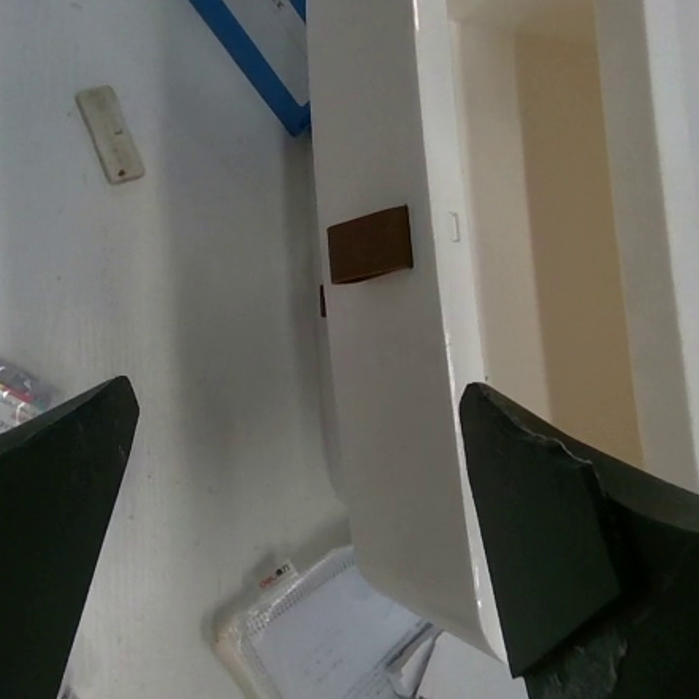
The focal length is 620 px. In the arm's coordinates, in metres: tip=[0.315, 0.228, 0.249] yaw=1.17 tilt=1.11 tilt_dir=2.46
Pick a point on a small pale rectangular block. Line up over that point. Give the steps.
Small pale rectangular block: pixel (97, 103)
Going straight down, the gripper lands at: (110, 408)
Gap right in the picture ≈ -0.021 m
Gap up in the picture ≈ 0.172 m
Picture right, in the arm's axes = (cos(yaw), sin(yaw)) = (cos(1.17), sin(1.17)) = (0.390, 0.921)
Picture up, in the arm's axes = (-sin(yaw), cos(yaw)) = (-0.921, 0.390)
Move = gap right × picture right + gap up × picture up = -0.021 × (0.390, 0.921) + 0.172 × (-0.921, 0.390) = (-0.167, 0.048) m
Goal = tip + move = (0.315, 0.228) + (-0.167, 0.048) = (0.148, 0.276) m
Distance to move = √((-0.167)² + 0.048²) = 0.174 m
Lined up before the move (within 0.02 m)? 0.174 ≥ 0.02, so no
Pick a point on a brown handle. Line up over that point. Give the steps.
Brown handle: pixel (373, 246)
Going straight down, the gripper lands at: (110, 408)
Gap right in the picture ≈ 0.042 m
Gap up in the picture ≈ 0.050 m
Picture right, in the arm's axes = (cos(yaw), sin(yaw)) = (cos(1.17), sin(1.17)) = (0.390, 0.921)
Picture up, in the arm's axes = (-sin(yaw), cos(yaw)) = (-0.921, 0.390)
Move = gap right × picture right + gap up × picture up = 0.042 × (0.390, 0.921) + 0.050 × (-0.921, 0.390) = (-0.030, 0.058) m
Goal = tip + move = (0.315, 0.228) + (-0.030, 0.058) = (0.285, 0.286) m
Distance to move = √((-0.030)² + 0.058²) = 0.065 m
Lined up before the move (within 0.02 m)? 0.065 ≥ 0.02, so no
